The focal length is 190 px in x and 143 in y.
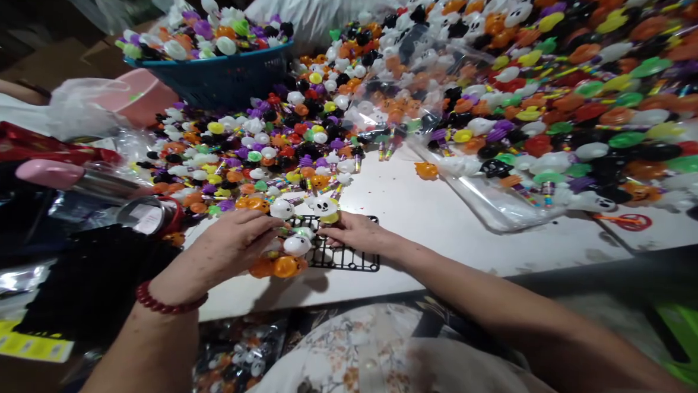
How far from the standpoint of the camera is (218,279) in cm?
17.5

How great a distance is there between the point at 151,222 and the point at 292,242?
17.01 inches

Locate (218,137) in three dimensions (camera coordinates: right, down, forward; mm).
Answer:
(-306, -184, 416)

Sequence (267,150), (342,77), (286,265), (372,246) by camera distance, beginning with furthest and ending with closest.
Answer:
(342,77)
(267,150)
(372,246)
(286,265)

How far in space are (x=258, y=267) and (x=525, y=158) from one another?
0.481 meters

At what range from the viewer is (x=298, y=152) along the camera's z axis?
0.428 metres

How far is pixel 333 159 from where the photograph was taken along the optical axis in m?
0.421

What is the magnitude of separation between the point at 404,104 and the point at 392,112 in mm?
87

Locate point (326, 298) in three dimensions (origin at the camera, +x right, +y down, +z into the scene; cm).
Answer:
(-3.8, 22.9, 31.4)

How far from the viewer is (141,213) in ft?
1.389

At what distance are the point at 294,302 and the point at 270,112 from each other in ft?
1.618

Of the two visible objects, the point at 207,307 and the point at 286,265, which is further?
the point at 207,307

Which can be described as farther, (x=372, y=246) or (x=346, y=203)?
(x=346, y=203)

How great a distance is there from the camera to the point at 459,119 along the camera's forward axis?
0.397 meters

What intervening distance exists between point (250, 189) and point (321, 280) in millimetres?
281

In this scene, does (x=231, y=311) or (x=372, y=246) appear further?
(x=231, y=311)

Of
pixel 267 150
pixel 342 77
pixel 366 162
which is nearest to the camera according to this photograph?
pixel 267 150

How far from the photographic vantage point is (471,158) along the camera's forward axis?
1.329ft

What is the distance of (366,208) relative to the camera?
15.17 inches

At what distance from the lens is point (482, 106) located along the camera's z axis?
1.300 feet

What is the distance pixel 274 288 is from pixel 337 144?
41.6 centimetres

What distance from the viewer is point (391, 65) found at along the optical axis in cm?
50.9

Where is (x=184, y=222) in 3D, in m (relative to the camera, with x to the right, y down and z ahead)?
(-0.387, 0.080, 0.411)
